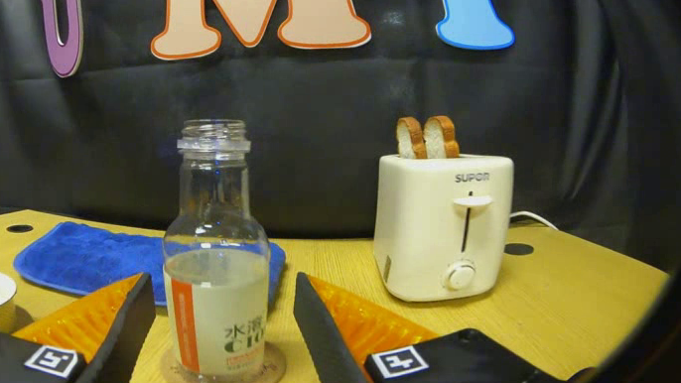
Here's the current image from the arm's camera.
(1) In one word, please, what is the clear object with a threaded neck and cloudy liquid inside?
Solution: Bottle
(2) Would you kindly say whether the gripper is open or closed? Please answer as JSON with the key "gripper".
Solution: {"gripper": "open"}
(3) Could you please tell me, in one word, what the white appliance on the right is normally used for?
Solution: Toasting
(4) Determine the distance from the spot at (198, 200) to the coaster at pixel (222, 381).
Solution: around 135 mm
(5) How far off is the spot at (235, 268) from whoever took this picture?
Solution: around 142 mm
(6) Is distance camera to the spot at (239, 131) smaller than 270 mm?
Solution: yep
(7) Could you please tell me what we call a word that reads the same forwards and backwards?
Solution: A word that reads the same in both directions is called a palindrome.
